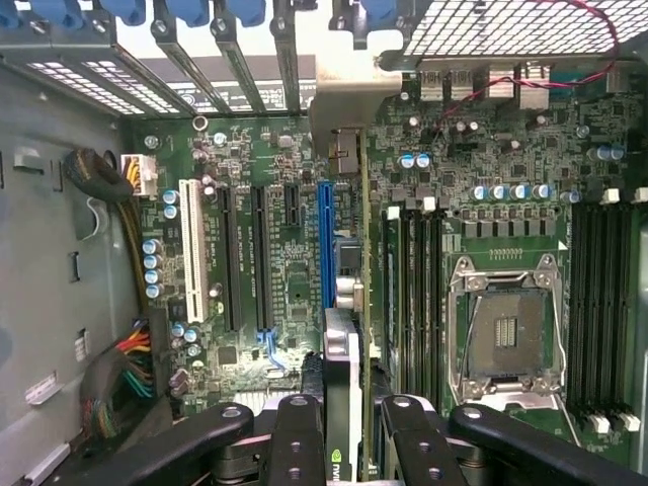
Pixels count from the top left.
### If one sentence says the CPU socket is not left of centre and another says the CPU socket is not right of centre, which sentence is wrong, the first or the second?
(1) the first
(2) the second
(2)

### To lose sight of the CPU socket as quickly as possible by panning, which way should the camera go, left or right?
(1) right
(2) left
(2)

